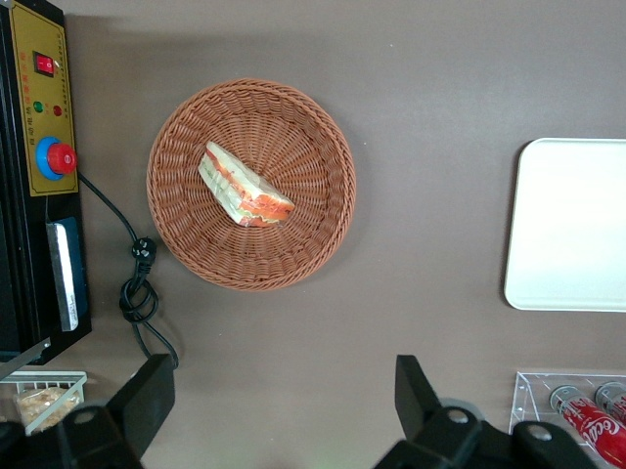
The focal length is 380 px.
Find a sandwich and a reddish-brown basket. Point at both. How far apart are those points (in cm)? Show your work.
Sandwich: at (245, 185), depth ~ 46.3 cm
Reddish-brown basket: at (292, 263), depth ~ 56.1 cm
Offset across the image ~ 11.4 cm
Depth offset = 56.1 - 46.3 = 9.8 cm
Total distance = sqrt(offset across the image**2 + depth offset**2) = sqrt(11.4**2 + 9.8**2) = 15.0 cm
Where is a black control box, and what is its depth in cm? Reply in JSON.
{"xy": [40, 157], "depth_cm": 48.4}
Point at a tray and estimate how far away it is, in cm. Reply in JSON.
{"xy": [573, 225], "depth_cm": 57.6}
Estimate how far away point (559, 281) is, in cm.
59.4
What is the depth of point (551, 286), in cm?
59.5
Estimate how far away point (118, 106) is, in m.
0.560
